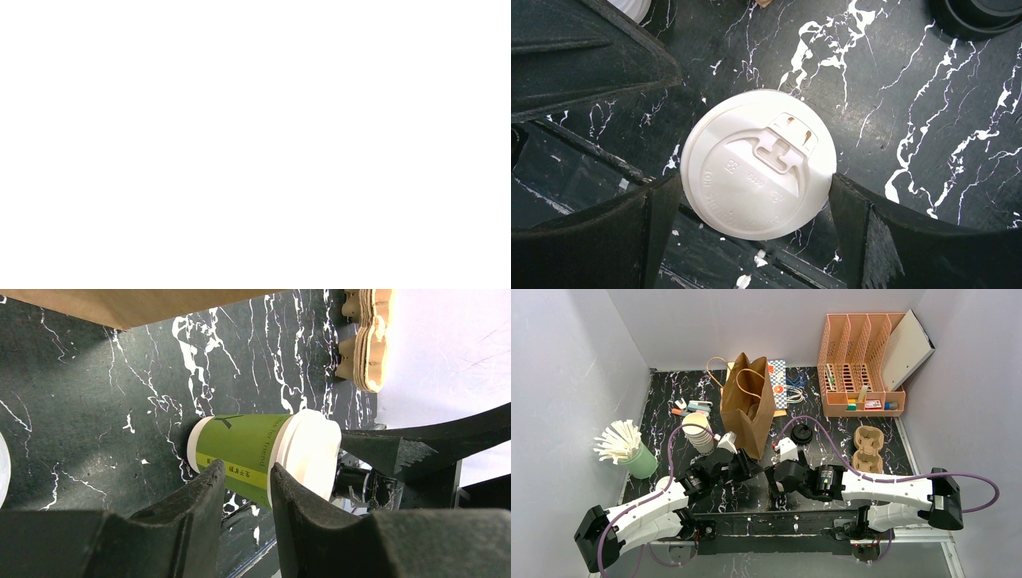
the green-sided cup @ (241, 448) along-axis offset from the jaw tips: 3.8 cm
